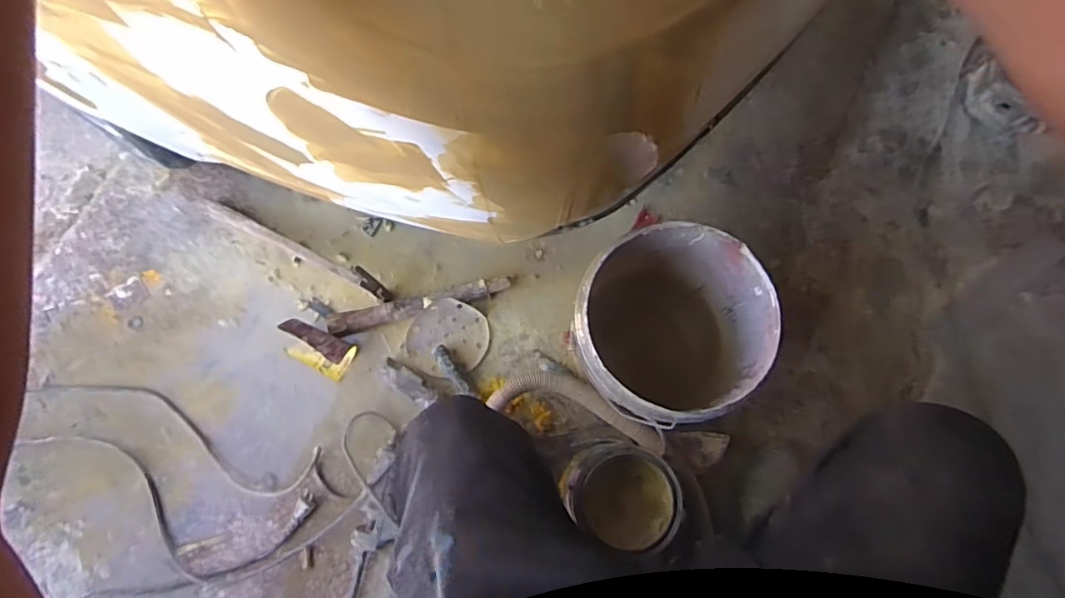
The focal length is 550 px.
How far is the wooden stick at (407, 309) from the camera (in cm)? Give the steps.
Edge pixels: (326, 327), (512, 285)
Real size ~ 32.6 cm
Size in pixels = sqrt((512 - 326)**2 + (327 - 285)**2) = 191 px
Depth = focal length * real size / size in pixels = 550 * 32.6 / 191 = 93.9 cm
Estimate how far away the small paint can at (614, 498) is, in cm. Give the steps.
Edge pixels: (560, 495), (682, 495)
Real size ~ 18.2 cm
Size in pixels = 682 - 560 = 122 px
Depth = focal length * real size / size in pixels = 550 * 18.2 / 122 = 82.0 cm
